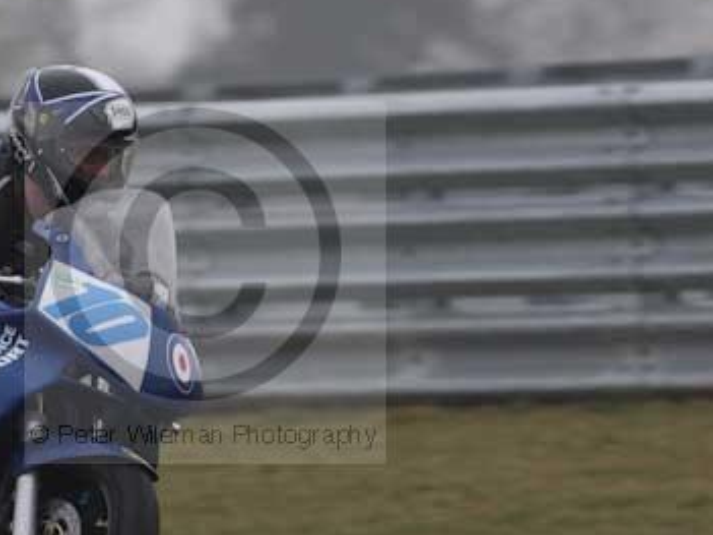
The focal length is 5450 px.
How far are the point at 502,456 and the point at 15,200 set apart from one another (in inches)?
322

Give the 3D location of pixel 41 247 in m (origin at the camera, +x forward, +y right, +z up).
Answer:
(14.36, -0.83, 0.05)

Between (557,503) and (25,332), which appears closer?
(25,332)

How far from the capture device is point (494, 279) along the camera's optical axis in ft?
78.1

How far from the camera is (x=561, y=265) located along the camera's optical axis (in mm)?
23768

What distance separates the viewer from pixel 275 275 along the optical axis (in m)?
24.1

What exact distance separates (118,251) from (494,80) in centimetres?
1206

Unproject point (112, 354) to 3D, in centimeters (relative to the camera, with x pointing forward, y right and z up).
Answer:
(1335, -60, -21)

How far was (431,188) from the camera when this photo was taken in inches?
966

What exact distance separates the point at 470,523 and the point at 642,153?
3672mm

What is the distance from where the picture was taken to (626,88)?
24.2 m

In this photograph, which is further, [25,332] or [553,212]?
[553,212]

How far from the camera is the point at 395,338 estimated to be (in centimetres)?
2400

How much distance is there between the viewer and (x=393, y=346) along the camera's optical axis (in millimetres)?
24044

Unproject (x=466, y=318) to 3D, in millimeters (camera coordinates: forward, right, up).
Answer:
(23913, 480, -222)

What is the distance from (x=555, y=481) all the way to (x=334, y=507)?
0.95 meters

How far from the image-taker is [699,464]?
862 inches

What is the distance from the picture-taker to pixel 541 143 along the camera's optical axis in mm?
24378

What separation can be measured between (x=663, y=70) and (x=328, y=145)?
5.34ft

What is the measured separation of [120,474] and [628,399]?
10.6m
